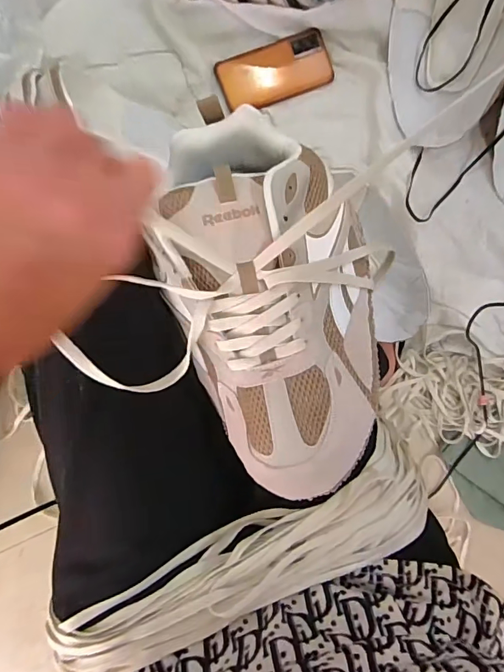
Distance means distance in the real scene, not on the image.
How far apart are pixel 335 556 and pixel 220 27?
0.688 m

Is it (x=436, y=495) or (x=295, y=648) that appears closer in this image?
(x=295, y=648)

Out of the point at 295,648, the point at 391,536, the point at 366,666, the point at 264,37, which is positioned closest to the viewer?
the point at 366,666

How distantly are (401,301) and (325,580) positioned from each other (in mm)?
391

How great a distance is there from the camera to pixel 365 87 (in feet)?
2.165

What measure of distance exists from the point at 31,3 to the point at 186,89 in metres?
0.203

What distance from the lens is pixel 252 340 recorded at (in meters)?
0.300

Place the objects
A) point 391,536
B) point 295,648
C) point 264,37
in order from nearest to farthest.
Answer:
1. point 295,648
2. point 391,536
3. point 264,37

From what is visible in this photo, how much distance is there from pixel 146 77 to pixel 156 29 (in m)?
0.064

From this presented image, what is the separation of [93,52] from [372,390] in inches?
24.87

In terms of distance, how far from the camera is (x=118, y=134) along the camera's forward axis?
2.179 ft

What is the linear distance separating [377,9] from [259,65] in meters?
0.179

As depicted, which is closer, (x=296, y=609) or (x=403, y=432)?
(x=296, y=609)

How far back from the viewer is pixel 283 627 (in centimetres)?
30.0

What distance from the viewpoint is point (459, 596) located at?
0.315m

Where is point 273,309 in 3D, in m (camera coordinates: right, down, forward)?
(0.017, -0.017, 0.297)

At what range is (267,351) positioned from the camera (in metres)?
0.299

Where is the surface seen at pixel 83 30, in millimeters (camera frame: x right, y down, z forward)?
(-221, -411, 645)

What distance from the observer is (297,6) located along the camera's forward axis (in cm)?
63.1

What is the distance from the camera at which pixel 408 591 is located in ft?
1.041

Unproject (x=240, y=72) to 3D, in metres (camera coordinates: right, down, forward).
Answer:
(-0.010, -0.379, 0.660)

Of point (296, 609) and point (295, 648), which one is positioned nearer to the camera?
point (295, 648)

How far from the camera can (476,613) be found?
304 mm
